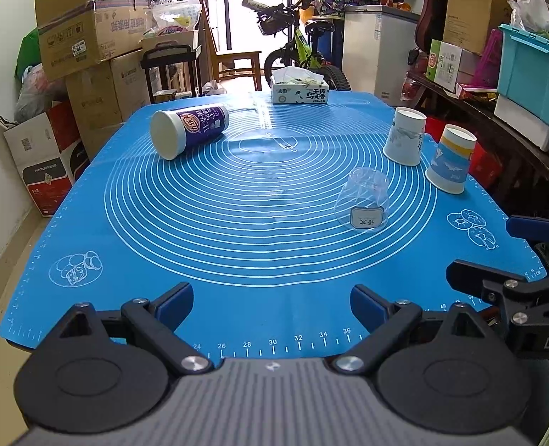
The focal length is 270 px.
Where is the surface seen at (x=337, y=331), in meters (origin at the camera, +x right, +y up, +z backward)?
(0.050, -0.086, -0.193)

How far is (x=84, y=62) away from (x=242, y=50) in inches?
59.29

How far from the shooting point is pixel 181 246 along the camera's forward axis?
0.263 m

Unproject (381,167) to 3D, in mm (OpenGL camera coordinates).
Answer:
(163, 85, -376)

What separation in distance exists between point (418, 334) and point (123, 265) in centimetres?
26.6

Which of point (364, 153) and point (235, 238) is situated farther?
point (364, 153)

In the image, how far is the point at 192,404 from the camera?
4.5 centimetres

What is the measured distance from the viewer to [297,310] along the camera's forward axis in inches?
8.22

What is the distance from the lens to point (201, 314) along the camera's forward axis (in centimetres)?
20.6

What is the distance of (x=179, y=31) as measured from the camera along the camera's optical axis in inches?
28.34

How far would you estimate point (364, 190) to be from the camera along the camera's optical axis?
0.260 metres

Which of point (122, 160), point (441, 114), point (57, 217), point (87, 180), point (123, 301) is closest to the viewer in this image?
point (123, 301)

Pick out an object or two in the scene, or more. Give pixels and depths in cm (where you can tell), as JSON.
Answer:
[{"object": "purple-and-white cup", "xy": [188, 130], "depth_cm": 37.3}, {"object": "tissue box", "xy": [300, 92], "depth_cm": 57.1}, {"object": "bicycle", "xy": [302, 48], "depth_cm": 123.5}, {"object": "blue mat", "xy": [238, 268], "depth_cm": 24.2}, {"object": "clear plastic cup", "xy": [364, 204]}]

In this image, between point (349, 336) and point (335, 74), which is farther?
point (335, 74)

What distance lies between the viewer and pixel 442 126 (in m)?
0.969

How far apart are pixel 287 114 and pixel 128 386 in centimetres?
56.5

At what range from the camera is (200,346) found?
0.185m

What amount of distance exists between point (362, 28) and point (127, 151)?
1.689 meters
